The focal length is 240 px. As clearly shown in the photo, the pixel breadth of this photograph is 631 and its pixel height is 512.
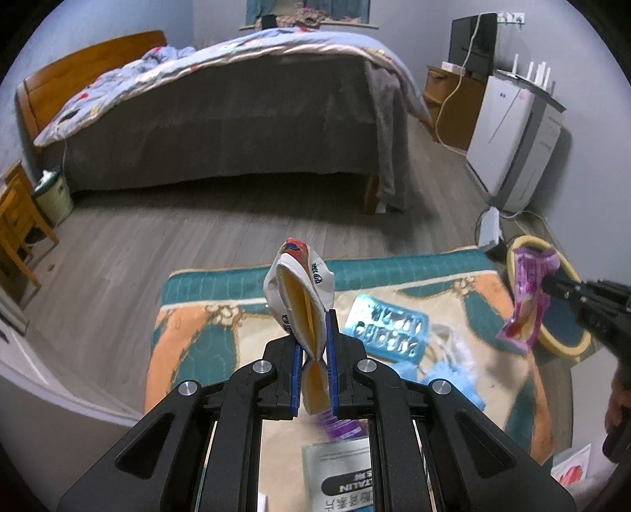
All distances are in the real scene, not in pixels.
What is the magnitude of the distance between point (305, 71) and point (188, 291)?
0.573m

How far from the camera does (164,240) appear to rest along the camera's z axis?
0.678 m

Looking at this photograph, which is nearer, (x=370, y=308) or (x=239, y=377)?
(x=239, y=377)

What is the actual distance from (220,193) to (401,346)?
81.2 centimetres

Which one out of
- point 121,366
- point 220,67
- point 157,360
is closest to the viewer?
point 157,360

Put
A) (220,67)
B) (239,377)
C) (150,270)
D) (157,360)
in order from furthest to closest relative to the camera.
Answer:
(150,270) > (220,67) > (157,360) > (239,377)

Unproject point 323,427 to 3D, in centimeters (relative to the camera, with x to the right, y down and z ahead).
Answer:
(0.7, 17.1, 20.5)

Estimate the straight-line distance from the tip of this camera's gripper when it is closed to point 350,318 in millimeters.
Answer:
156

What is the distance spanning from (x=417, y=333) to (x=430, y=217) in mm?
640

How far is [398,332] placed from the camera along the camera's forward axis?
26.2 cm

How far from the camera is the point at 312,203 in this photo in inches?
31.33

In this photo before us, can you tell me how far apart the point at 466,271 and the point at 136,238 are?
941 millimetres

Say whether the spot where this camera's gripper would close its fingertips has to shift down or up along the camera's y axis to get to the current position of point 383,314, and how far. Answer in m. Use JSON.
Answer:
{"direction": "down", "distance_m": 0.030}

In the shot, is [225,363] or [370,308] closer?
[225,363]

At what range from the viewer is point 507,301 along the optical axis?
284 millimetres

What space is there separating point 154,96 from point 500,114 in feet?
4.408

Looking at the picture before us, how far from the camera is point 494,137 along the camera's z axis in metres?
0.760

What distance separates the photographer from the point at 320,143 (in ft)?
1.984

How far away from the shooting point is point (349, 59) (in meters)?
0.446

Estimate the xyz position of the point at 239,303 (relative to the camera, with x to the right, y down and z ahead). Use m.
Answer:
(-0.093, 0.053, 0.285)

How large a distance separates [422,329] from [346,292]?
0.346ft

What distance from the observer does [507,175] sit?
736mm

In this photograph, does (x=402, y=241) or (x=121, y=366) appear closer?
(x=121, y=366)

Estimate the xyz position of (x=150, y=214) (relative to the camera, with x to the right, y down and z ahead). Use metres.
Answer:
(-0.633, -0.176, 0.764)

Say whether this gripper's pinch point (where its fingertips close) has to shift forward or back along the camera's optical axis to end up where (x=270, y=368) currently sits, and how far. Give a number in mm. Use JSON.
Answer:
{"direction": "back", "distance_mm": 57}

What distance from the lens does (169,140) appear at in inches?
25.01

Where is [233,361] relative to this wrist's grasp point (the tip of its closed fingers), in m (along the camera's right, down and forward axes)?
(-0.092, 0.079, 0.115)
